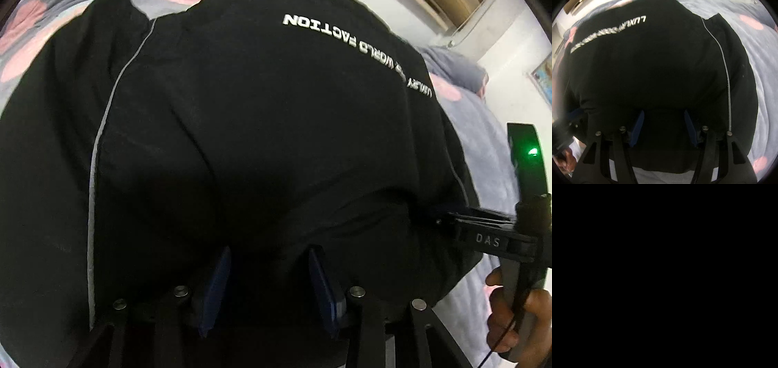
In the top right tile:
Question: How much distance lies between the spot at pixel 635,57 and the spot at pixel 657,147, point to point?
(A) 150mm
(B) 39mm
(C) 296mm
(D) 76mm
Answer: A

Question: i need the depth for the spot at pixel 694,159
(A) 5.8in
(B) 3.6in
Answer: B

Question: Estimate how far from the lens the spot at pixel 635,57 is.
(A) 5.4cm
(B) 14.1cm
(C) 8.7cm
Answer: B

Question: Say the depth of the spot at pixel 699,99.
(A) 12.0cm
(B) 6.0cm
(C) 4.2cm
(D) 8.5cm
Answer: A

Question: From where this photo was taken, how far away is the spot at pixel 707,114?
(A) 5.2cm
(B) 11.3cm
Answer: B

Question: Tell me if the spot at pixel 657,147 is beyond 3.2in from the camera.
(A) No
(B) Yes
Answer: B

